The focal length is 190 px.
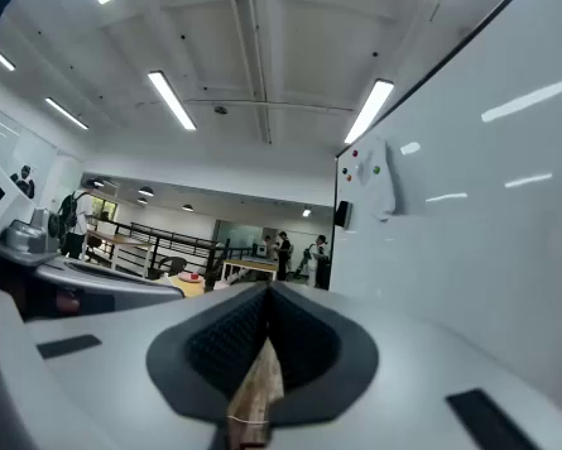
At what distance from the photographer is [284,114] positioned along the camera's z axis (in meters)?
2.857

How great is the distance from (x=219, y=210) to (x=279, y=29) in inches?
159.67

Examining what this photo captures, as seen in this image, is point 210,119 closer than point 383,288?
No

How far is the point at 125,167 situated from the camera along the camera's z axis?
346.5 centimetres

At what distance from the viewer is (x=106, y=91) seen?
228.5 centimetres

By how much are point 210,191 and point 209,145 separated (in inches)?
38.55

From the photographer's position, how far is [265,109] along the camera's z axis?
274.2 centimetres

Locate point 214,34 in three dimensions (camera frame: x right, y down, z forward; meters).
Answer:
(-0.790, -2.264, 1.522)

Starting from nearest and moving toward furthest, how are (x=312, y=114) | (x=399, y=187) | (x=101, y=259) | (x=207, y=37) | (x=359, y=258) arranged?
(x=399, y=187), (x=359, y=258), (x=207, y=37), (x=312, y=114), (x=101, y=259)

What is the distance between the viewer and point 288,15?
122.3 centimetres

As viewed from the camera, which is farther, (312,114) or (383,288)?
(312,114)

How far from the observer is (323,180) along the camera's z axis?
367.9 centimetres

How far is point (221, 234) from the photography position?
475.1 centimetres

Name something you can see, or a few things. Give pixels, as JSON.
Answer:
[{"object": "whiteboard", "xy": [515, 233]}]

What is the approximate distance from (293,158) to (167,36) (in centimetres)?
298.7

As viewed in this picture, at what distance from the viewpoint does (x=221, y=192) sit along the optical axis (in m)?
3.597

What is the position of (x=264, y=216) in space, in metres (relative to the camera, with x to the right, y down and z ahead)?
(-0.419, -0.204, 4.907)

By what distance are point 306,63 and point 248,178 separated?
2277 mm
